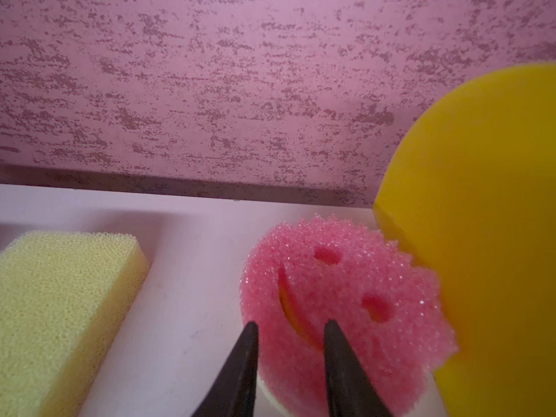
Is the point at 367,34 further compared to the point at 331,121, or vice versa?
the point at 331,121

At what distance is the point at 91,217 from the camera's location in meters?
0.199

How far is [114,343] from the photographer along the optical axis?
0.134m

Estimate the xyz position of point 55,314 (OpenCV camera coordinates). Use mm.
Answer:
(-105, 47, 118)

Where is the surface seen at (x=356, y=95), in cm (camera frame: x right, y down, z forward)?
(8.2, -11.1, 23.9)

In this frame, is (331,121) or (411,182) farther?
(331,121)

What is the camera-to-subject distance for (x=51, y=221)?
19.4 centimetres

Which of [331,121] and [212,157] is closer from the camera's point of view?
[331,121]

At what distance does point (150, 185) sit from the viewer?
13.36 inches

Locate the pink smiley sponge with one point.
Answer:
[348, 275]

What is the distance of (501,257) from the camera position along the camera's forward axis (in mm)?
91

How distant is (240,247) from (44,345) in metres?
0.109

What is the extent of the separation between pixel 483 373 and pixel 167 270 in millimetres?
180

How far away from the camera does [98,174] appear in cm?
33.5

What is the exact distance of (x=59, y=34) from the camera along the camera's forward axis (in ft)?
0.752

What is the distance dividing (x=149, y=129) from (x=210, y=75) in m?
0.103

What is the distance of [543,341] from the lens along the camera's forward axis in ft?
0.249

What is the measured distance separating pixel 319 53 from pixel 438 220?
0.177m
